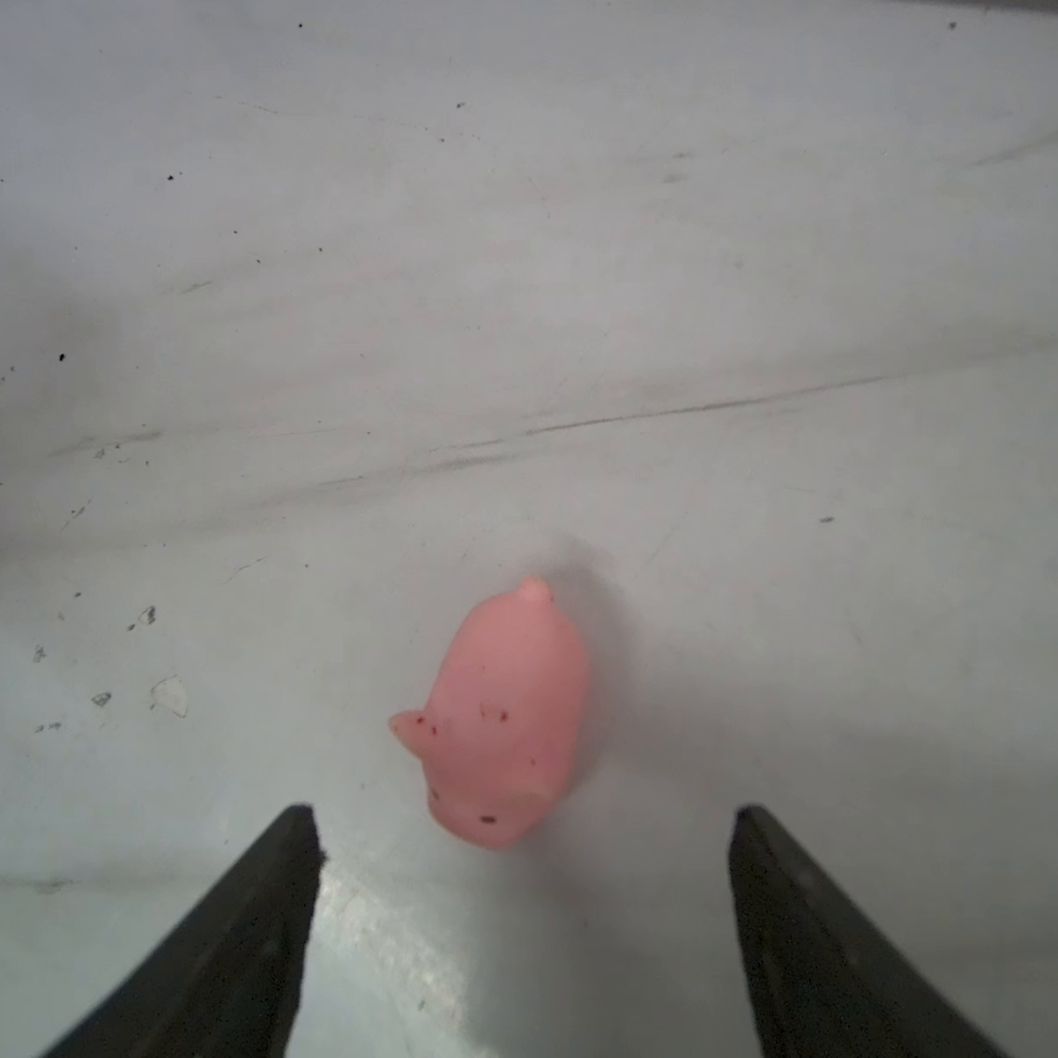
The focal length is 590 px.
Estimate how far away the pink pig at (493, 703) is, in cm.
10.8
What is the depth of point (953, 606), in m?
0.119
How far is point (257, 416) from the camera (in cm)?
17.9
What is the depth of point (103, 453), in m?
0.192
